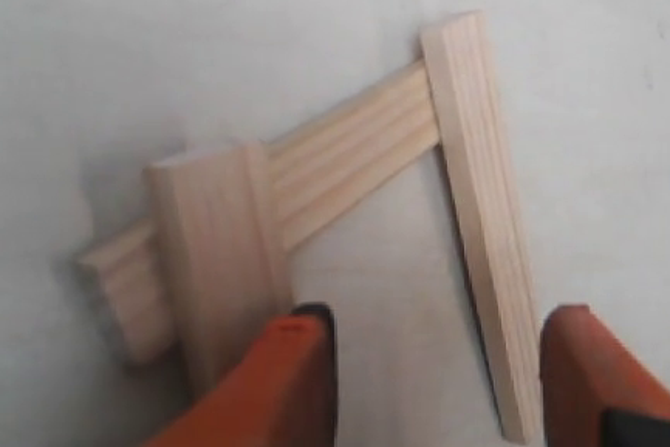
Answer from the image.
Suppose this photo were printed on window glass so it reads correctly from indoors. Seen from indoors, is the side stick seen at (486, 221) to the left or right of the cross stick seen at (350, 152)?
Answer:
right
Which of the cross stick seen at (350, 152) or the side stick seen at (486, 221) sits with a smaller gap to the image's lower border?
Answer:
the side stick
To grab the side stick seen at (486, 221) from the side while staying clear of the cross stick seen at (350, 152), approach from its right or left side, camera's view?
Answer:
right
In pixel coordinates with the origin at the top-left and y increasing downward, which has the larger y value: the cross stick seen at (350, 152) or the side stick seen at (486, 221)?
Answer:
the side stick
